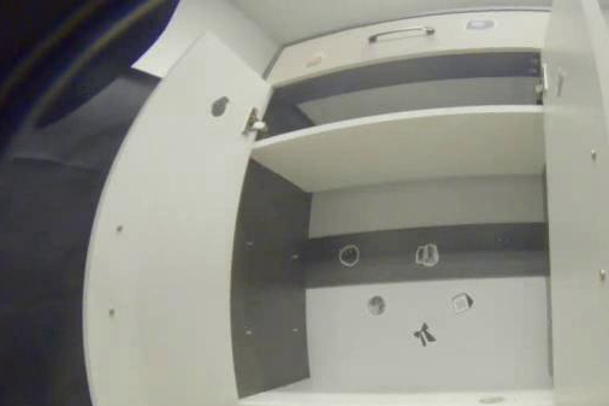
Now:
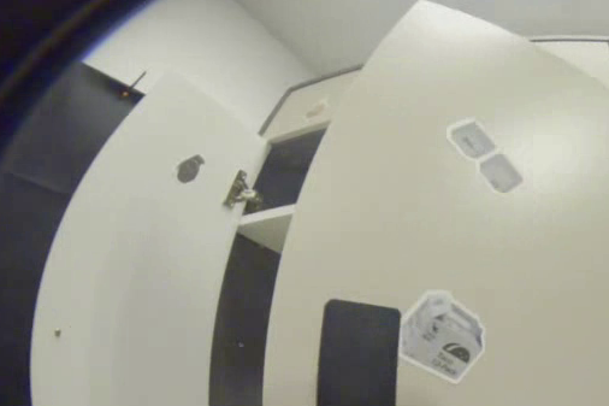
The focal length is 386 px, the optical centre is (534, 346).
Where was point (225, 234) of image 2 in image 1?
[243, 157]
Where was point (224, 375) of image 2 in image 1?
[242, 271]
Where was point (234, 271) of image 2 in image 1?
[248, 188]
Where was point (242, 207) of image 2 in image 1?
[255, 135]
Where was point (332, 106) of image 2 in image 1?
[331, 57]
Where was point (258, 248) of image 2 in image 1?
[261, 168]
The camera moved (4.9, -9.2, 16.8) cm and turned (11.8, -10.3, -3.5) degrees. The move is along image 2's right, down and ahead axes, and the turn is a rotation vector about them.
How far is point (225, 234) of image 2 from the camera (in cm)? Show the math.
Same point in image 1: (243, 157)
Lens distortion: too large to triangulate
Depth by eye ≈ 34.9 cm
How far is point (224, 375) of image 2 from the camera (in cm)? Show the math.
Same point in image 1: (242, 271)
Lens distortion: too large to triangulate
Depth by eye ≈ 37.7 cm
